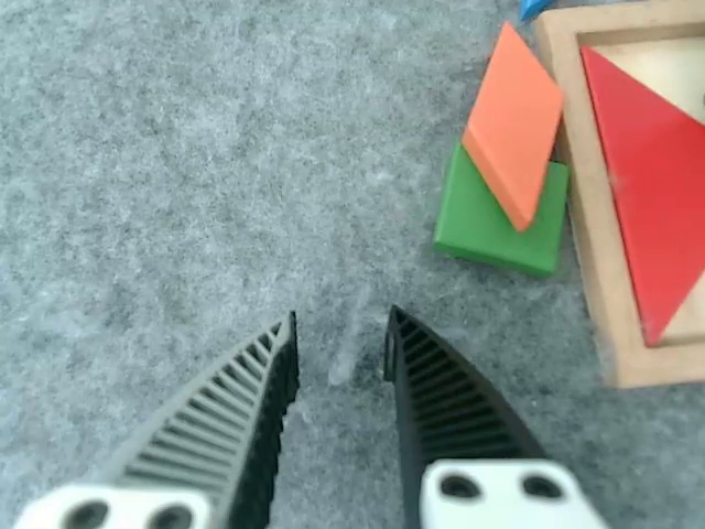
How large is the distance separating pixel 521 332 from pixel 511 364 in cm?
1.0

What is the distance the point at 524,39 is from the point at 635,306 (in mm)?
95

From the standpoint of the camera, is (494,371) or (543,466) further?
(494,371)

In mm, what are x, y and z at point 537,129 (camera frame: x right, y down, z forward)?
(54, -39, 145)

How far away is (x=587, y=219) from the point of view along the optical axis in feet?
0.489

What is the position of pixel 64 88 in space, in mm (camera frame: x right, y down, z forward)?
(-95, -58, 165)

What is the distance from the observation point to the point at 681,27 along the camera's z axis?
16.7 cm

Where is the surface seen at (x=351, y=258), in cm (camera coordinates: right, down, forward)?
(0.0, -0.2, 15.4)

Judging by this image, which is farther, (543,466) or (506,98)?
(506,98)

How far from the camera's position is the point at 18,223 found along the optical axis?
157 millimetres

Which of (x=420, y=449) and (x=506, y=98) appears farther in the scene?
(x=506, y=98)

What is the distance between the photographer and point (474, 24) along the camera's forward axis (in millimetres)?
170

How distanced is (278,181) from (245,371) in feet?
0.237

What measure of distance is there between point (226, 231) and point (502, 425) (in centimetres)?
10.2

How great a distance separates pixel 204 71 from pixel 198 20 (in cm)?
1.9

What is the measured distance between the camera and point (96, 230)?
0.513ft

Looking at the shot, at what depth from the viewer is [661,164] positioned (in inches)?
6.10

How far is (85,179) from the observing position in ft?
0.524

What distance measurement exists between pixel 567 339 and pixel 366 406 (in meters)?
0.063

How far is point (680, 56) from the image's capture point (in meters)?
0.167

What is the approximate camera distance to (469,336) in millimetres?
149
